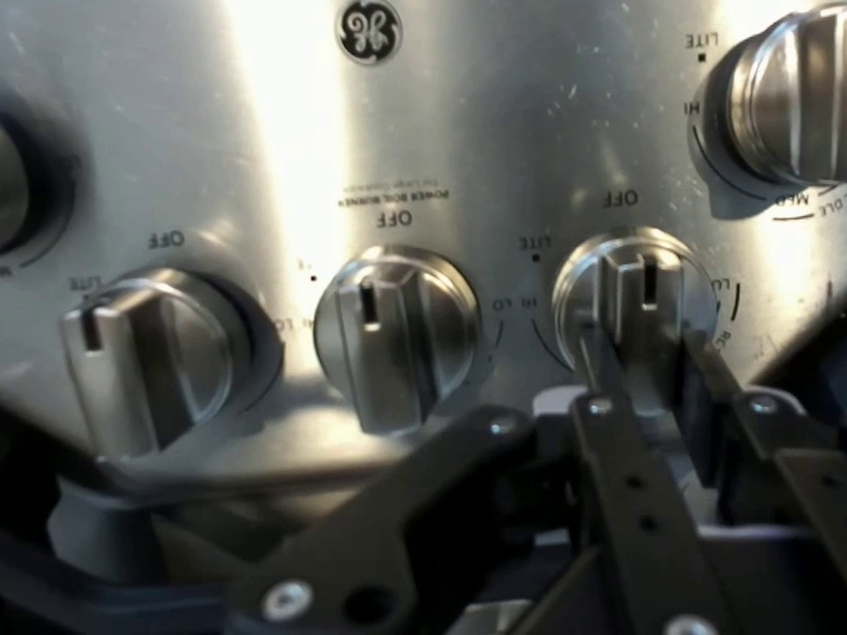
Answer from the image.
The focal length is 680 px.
will need to grip the switch knob @ (395, 311), how wide is it
Answer: 42 millimetres
